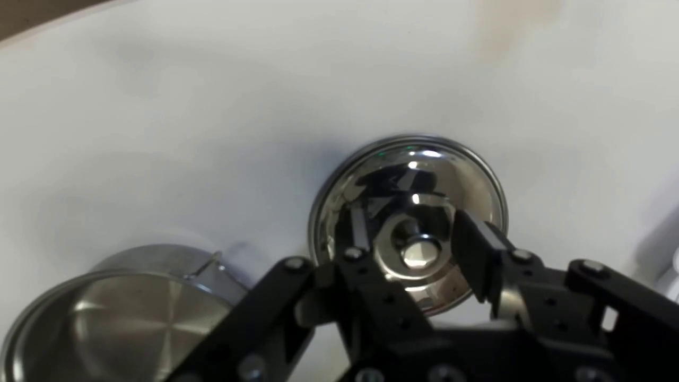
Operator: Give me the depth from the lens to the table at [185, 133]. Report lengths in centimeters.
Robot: The depth is 16.7 centimeters.
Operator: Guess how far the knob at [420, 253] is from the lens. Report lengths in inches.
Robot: It's 6.8 inches away.
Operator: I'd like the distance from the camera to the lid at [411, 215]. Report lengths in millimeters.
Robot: Roughly 170 millimeters.
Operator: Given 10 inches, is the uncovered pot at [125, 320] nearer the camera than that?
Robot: Yes.
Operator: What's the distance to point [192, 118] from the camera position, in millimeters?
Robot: Depth: 166 millimeters.
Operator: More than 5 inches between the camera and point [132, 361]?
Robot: Yes.
